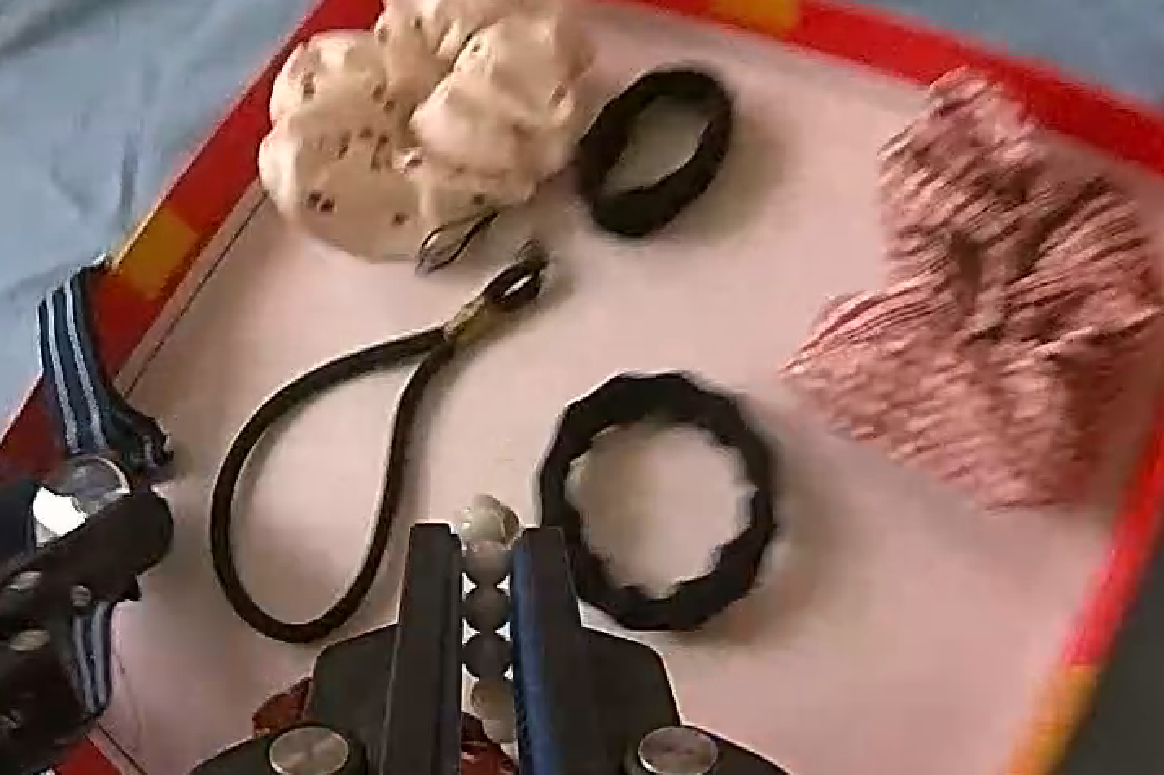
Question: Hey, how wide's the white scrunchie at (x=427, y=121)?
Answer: 91 mm or so.

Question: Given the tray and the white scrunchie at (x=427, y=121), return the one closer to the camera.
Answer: The tray.

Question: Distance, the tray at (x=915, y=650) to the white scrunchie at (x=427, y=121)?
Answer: The distance is about 174 mm.

